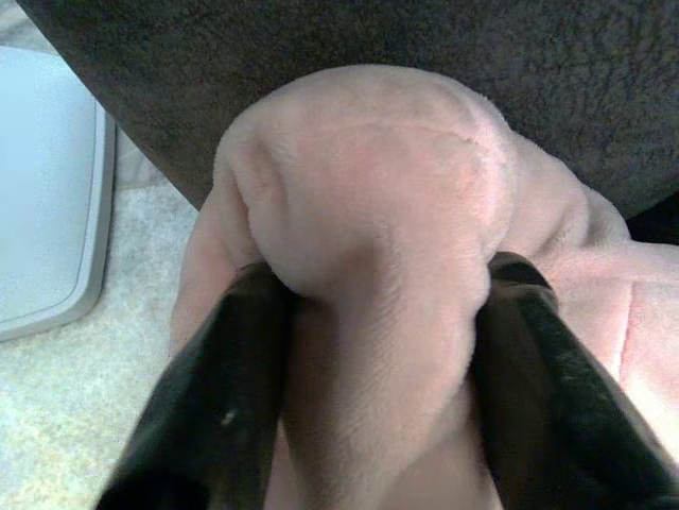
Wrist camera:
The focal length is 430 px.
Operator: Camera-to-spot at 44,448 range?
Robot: around 11.8 in
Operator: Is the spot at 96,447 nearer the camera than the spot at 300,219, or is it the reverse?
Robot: the spot at 300,219
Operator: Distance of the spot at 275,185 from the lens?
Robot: around 2.8 in
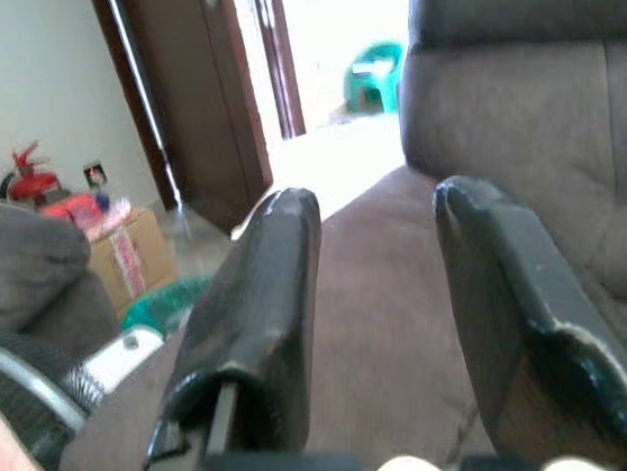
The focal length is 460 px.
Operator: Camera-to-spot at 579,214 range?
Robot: around 22.1 in
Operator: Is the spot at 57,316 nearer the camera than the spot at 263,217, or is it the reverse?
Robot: the spot at 263,217
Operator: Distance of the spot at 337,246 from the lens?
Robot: around 20.8 in
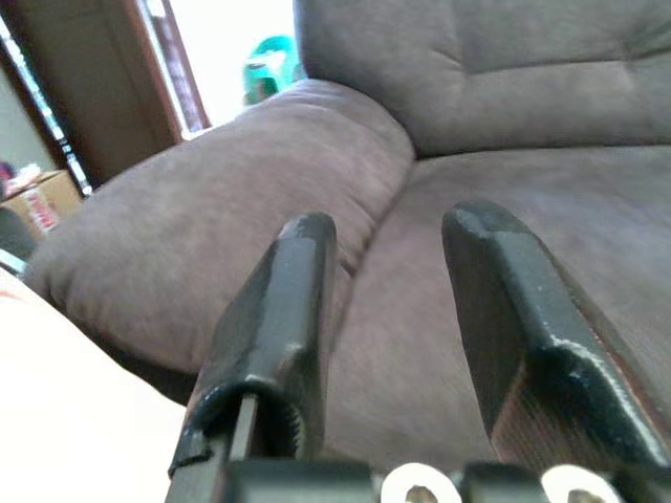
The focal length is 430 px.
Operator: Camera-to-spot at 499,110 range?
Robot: around 25.9 in
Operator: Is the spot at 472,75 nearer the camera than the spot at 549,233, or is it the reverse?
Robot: the spot at 549,233
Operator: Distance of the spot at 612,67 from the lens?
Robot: around 24.3 in
